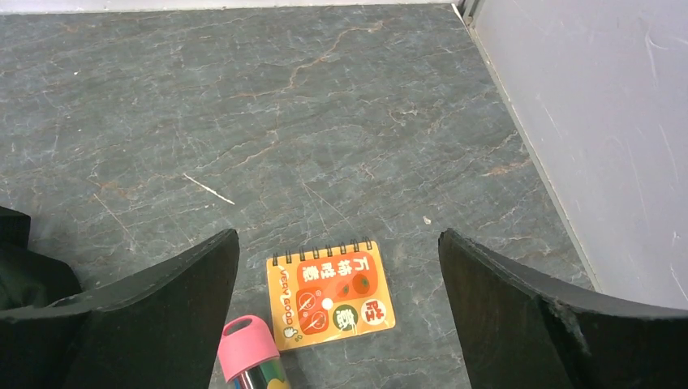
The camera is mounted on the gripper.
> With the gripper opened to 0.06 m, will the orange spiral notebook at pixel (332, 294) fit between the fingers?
No
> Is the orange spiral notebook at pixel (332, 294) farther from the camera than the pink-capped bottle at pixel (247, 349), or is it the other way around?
orange spiral notebook
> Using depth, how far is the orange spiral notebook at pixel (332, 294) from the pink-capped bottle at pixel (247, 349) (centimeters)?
8.5
